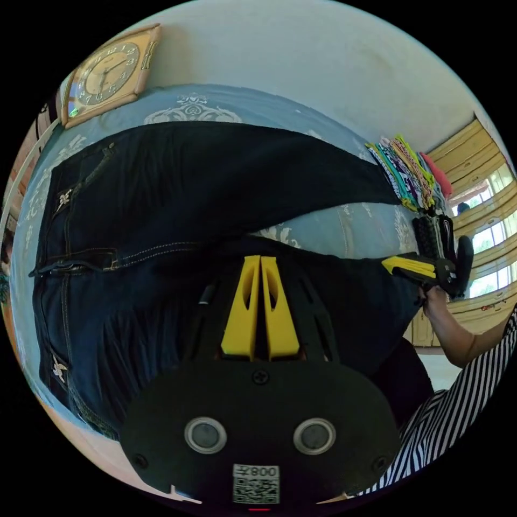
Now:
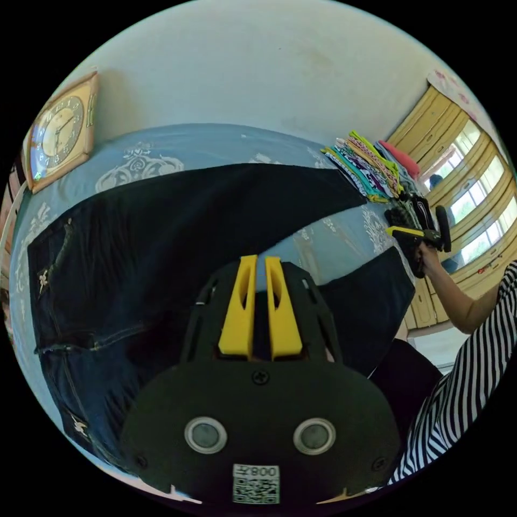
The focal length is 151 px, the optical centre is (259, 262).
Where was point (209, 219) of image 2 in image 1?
[266, 170]
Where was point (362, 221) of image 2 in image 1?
[393, 218]
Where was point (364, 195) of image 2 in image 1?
[398, 197]
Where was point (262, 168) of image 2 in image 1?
[313, 142]
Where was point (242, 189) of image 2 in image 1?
[297, 154]
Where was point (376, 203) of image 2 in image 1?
[406, 208]
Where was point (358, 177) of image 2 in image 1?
[396, 179]
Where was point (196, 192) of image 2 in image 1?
[255, 144]
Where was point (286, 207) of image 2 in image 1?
[333, 181]
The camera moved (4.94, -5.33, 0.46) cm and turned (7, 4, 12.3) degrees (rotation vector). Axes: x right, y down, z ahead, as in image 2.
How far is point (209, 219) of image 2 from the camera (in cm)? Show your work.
Match in image 1: (266, 170)
Lens distortion: too large to triangulate
Estimated depth ≈ 24.2 cm
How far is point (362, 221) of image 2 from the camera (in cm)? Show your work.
Match in image 1: (393, 218)
Lens distortion: too large to triangulate
Estimated depth ≈ 43.1 cm
